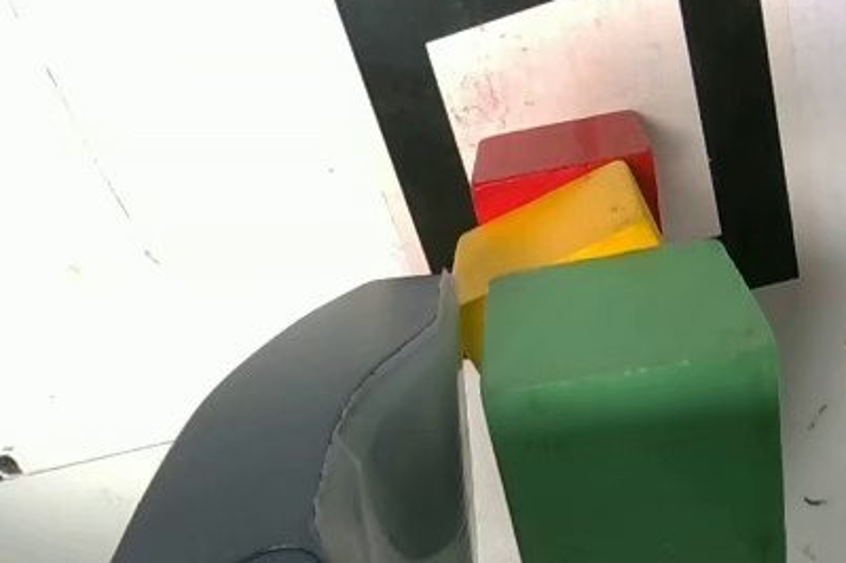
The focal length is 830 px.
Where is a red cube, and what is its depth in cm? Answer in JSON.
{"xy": [561, 157], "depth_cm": 18.5}
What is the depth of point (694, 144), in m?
0.212
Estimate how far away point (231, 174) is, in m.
0.226
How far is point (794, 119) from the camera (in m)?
0.207
